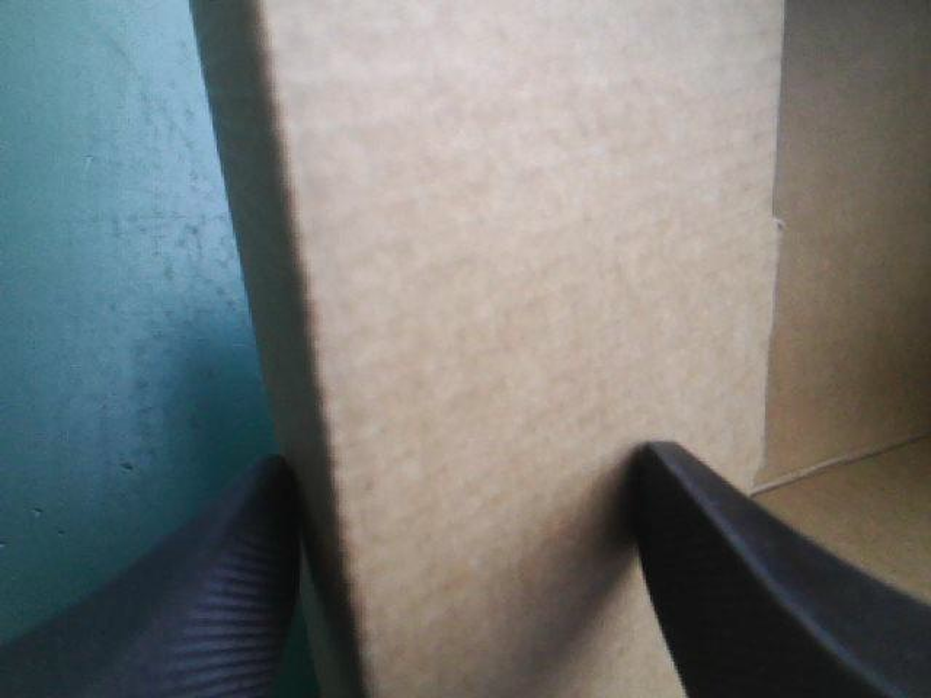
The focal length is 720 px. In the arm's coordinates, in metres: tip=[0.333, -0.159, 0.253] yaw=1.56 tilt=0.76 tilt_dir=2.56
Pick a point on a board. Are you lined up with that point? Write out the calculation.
Board: pixel (509, 291)
Going straight down, the gripper lands at: (469, 501)
Error right in the picture ≈ -0.009 m (as if seen from straight overhead; perspective puts the point's pixel right of the landing spot)
Error up in the picture ≈ 0.027 m
Picture right, in the arm's axes = (cos(yaw), sin(yaw)) = (cos(1.56), sin(1.56)) = (0.011, 1.000)
Picture up, in the arm's axes = (-sin(yaw), cos(yaw)) = (-1.000, 0.011)
Move = error right * picture right + error up * picture up = -0.009 * (0.011, 1.000) + 0.027 * (-1.000, 0.011) = (-0.027, -0.009) m
Target = tip + move = (0.333, -0.159) + (-0.027, -0.009) = (0.306, -0.168) m
Distance to move = sqrt((-0.027)^2 + (-0.009)^2) = 0.028 m
Lined up (within 0.02 m)? 0.028 >= 0.02, so no
